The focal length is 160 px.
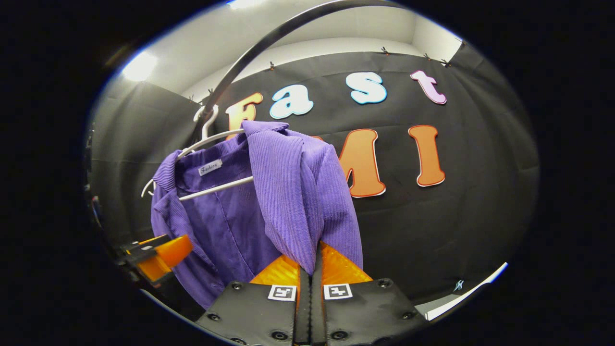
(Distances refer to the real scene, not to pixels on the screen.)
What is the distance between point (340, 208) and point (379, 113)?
0.726m

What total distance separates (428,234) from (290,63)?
151.5 centimetres

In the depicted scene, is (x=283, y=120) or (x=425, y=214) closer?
(x=425, y=214)

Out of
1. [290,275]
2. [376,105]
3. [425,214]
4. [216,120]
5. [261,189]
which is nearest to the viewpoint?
[290,275]

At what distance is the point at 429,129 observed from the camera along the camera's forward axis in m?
0.580

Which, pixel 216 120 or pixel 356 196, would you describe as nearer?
pixel 356 196

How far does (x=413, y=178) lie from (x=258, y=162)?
707mm

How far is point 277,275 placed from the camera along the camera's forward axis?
0.080 meters

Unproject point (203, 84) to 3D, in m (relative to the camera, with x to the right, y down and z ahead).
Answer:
(-0.934, -0.927, 0.875)

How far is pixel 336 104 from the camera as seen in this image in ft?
2.358

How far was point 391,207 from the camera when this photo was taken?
614 mm

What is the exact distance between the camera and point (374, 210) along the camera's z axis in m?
0.635

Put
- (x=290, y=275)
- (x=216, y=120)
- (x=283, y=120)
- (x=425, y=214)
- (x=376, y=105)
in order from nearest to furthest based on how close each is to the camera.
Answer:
(x=290, y=275) → (x=425, y=214) → (x=376, y=105) → (x=283, y=120) → (x=216, y=120)

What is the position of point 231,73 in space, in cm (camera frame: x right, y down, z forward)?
(-11.9, -17.9, 16.1)

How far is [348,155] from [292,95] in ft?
1.761

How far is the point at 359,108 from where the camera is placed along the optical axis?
0.684m

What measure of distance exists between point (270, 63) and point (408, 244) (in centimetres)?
164.1

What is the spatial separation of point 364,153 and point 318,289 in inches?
26.71

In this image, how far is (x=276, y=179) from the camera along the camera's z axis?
121mm

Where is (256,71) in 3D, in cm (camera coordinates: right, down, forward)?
(-42.5, -96.0, 90.7)

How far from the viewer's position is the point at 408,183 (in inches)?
23.72

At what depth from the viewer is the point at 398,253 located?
576 millimetres

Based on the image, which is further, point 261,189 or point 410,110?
point 410,110
